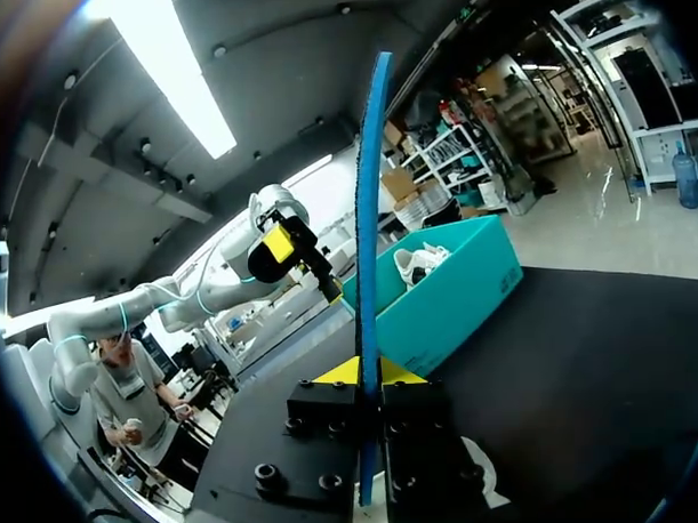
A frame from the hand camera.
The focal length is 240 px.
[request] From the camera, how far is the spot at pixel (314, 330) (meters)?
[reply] 1.199 meters.
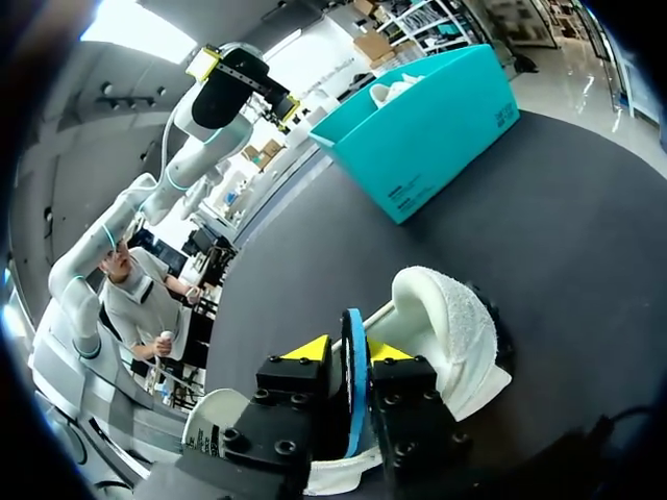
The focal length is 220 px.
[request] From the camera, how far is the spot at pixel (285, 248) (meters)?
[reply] 0.526 meters.
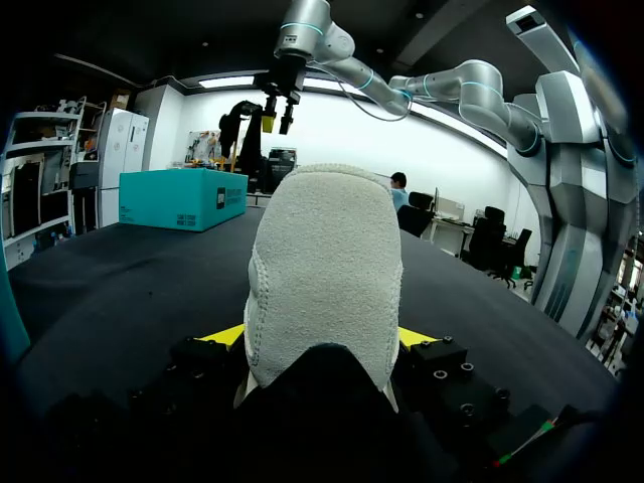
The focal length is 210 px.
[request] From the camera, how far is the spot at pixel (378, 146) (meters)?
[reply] 2.963 meters.
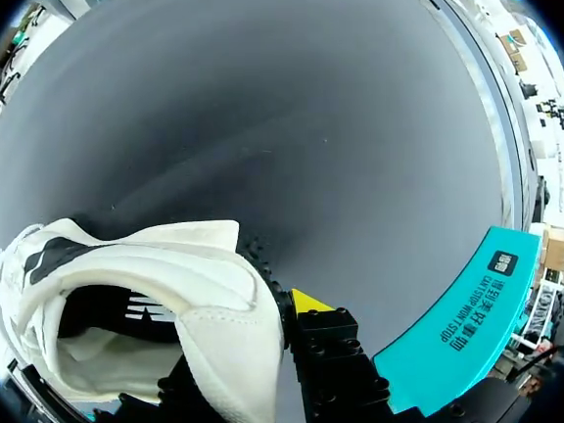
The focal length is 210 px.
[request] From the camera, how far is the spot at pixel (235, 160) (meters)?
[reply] 0.153 meters.
